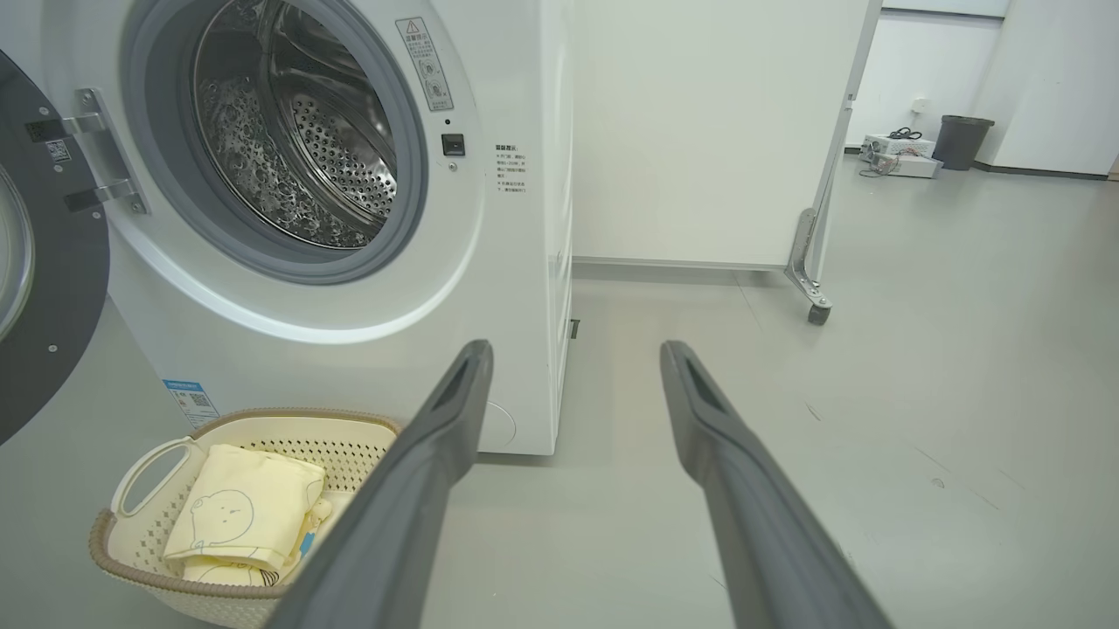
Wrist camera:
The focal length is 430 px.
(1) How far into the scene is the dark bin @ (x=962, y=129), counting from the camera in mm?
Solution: 2248 mm.
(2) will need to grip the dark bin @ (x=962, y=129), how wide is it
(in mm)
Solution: 219 mm.
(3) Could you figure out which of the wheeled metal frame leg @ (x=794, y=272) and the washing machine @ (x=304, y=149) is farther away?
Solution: The wheeled metal frame leg.
